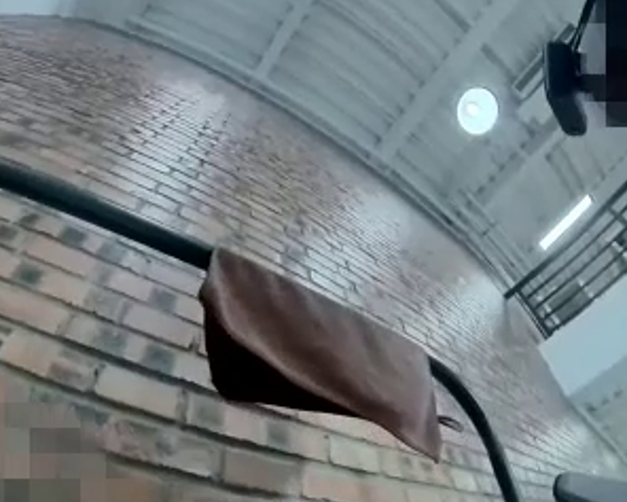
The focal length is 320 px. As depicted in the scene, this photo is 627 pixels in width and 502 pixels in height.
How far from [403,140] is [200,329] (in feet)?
15.34

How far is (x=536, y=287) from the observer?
361.6 centimetres

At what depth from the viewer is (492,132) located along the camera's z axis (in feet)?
15.19

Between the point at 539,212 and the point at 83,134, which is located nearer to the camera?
the point at 83,134

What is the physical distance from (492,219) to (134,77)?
5233mm

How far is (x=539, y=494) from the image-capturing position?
2.624 ft

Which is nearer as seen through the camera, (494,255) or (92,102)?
(92,102)

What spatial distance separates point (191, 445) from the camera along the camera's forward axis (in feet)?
1.04

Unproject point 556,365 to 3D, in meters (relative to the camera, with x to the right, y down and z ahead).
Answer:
(2.468, 0.972, 2.747)

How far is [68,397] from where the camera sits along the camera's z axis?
26.8 centimetres

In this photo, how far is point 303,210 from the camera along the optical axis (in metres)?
1.23

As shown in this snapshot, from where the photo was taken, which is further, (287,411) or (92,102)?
(92,102)

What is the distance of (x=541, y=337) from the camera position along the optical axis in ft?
10.55

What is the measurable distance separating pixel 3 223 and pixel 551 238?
265.63 inches

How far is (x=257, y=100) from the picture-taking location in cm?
301.4

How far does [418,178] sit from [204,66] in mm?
3210

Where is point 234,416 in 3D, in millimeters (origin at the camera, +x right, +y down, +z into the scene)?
(-107, 225, 388)
